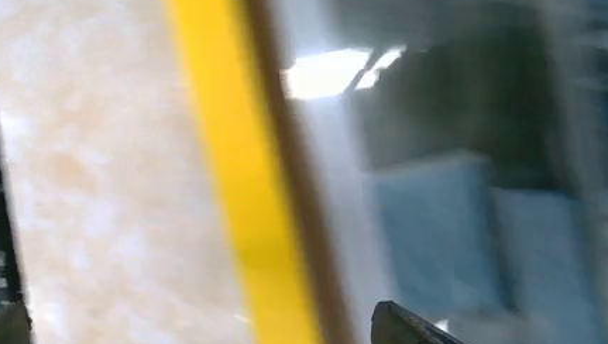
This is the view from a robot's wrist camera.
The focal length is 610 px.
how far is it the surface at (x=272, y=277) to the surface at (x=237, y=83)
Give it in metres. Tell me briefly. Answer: 0.063 metres or so.
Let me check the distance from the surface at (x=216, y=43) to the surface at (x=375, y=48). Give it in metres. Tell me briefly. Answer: They're about 0.049 metres apart.
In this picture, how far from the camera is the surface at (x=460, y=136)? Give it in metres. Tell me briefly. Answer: The camera is 0.195 metres from the surface at (x=460, y=136).
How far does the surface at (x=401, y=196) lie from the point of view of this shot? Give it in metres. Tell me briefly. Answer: The surface at (x=401, y=196) sits about 0.202 metres away.
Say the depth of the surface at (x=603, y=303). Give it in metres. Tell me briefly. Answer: Roughly 0.192 metres from the viewpoint.
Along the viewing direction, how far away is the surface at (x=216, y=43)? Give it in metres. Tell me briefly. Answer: 0.195 metres or so.
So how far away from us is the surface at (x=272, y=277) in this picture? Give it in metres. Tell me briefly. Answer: It's 0.199 metres away.
